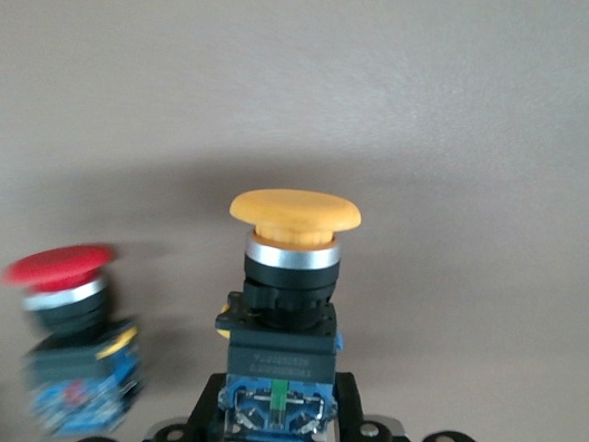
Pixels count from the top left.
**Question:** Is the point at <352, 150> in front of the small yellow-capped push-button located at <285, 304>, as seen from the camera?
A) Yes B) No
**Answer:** B) No

